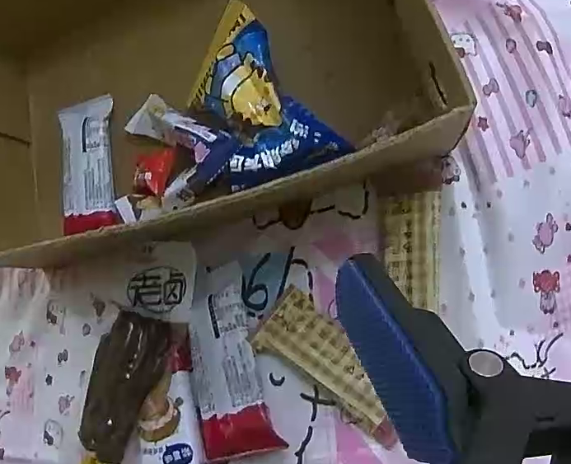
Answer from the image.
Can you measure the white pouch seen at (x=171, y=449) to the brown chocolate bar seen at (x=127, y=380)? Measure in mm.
Approximately 48 millimetres.

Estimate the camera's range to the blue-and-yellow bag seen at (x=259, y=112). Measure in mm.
Somewhere near 262 millimetres.

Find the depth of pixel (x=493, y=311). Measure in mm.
Estimated at 238 millimetres.

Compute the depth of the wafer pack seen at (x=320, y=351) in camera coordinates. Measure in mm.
252 millimetres.

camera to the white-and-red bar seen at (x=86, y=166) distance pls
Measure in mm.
Roughly 311 millimetres.

